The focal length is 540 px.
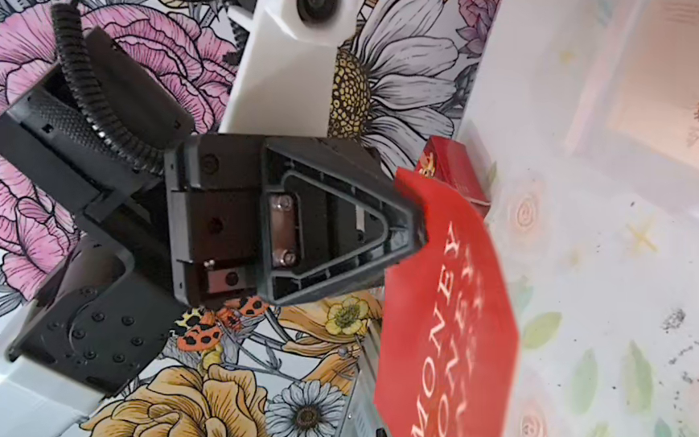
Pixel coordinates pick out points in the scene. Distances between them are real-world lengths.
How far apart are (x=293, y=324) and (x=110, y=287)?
1.474 feet

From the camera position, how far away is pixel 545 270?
0.43m

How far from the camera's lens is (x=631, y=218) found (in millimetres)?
352

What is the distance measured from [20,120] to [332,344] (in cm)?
53.3

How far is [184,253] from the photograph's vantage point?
0.24 m

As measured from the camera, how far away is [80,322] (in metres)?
0.30

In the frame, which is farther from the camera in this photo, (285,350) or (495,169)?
(285,350)

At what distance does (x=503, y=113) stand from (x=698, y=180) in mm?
264

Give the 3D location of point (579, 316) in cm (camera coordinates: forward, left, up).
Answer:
(38.6, -17.6, -7.0)

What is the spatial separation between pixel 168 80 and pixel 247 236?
1.396 feet

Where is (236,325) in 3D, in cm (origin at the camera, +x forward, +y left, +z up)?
(72.4, 13.7, -12.9)

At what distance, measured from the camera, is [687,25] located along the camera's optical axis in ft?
1.08

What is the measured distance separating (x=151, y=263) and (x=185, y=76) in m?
0.35

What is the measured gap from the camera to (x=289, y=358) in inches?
29.77

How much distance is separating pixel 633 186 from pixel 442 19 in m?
0.36

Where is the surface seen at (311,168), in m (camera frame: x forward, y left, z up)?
(0.225, 0.013, 0.018)

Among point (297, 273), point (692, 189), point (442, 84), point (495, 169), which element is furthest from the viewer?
point (442, 84)

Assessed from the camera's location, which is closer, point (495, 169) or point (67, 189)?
point (67, 189)

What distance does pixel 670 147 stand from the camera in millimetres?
320

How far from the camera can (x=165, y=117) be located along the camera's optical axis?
0.29m

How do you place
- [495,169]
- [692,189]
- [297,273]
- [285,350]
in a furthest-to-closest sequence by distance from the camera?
[285,350] → [495,169] → [692,189] → [297,273]

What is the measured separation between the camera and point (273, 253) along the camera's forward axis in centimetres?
23.4
